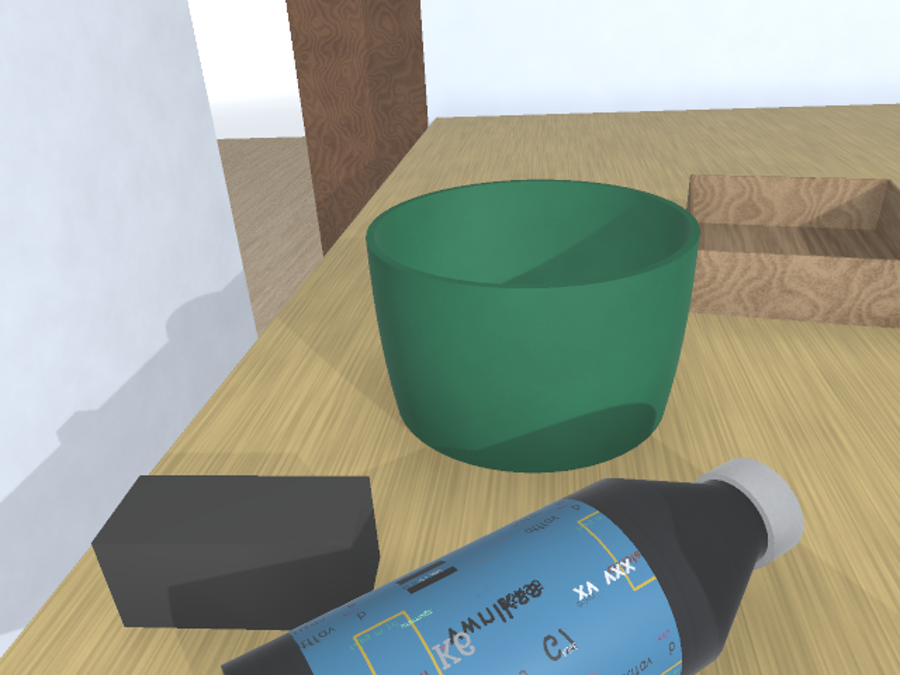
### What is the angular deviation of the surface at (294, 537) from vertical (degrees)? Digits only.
89

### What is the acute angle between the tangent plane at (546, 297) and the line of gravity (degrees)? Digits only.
0

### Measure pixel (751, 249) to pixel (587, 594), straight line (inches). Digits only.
15

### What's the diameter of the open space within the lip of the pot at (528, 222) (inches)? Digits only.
5

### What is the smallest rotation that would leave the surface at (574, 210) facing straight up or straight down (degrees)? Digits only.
89

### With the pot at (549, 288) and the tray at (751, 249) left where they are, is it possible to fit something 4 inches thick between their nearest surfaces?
No.

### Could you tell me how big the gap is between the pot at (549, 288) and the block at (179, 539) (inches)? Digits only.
2

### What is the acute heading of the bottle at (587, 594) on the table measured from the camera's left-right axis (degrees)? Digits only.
31

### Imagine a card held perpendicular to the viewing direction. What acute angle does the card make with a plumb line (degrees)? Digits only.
28

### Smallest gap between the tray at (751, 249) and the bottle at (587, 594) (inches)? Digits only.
7

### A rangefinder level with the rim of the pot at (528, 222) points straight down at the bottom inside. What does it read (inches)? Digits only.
3

